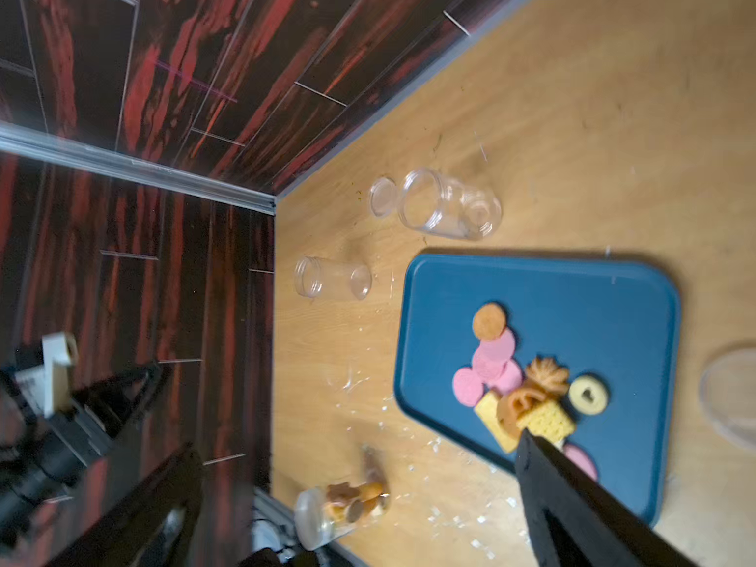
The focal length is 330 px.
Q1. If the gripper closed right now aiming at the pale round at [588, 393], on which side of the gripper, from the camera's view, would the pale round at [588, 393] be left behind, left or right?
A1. Right.

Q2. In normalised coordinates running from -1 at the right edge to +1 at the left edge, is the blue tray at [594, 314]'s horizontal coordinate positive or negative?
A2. Negative.

